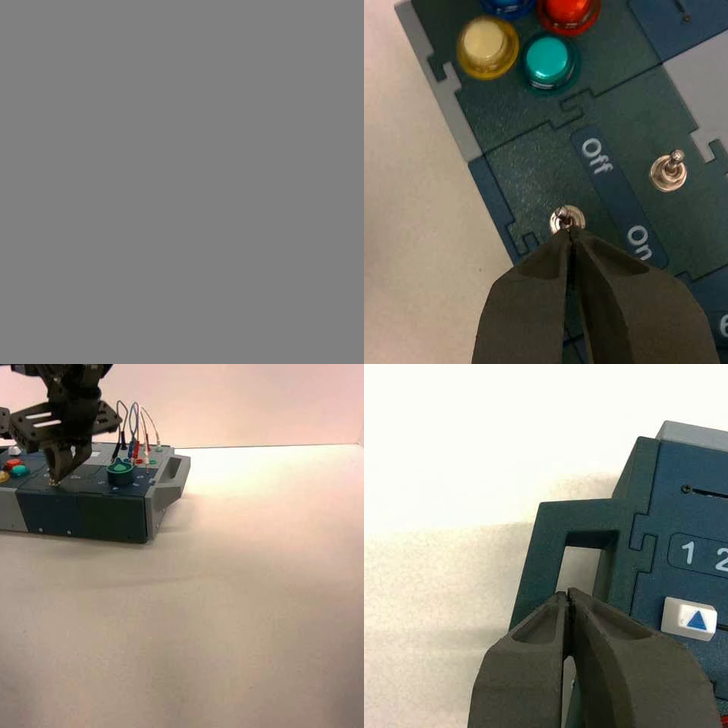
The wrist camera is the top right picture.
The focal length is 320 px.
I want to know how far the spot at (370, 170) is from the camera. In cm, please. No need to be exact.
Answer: 26 cm.
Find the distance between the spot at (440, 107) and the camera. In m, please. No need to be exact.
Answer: 0.17 m.
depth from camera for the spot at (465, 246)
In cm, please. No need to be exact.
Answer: 25 cm.
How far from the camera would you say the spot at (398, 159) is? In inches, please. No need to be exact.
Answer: 10 in.
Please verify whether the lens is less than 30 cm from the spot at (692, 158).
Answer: Yes.
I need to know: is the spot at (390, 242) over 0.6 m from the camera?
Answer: No.
